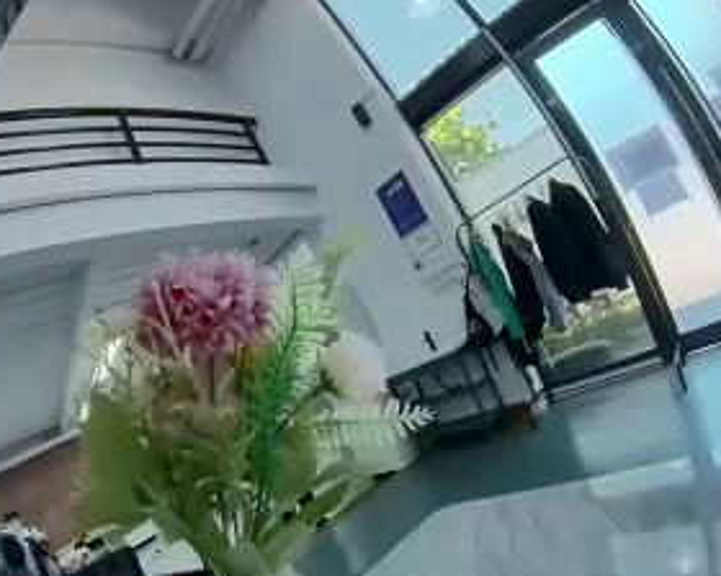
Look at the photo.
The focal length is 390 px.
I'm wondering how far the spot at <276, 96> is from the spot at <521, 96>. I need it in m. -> 2.222 metres
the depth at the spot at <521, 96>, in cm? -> 283.6 centimetres
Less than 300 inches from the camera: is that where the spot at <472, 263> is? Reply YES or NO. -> YES
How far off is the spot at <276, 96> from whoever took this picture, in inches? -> 149.3 inches
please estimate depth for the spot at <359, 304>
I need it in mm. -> 3537 millimetres
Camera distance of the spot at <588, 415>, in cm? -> 224.6 centimetres
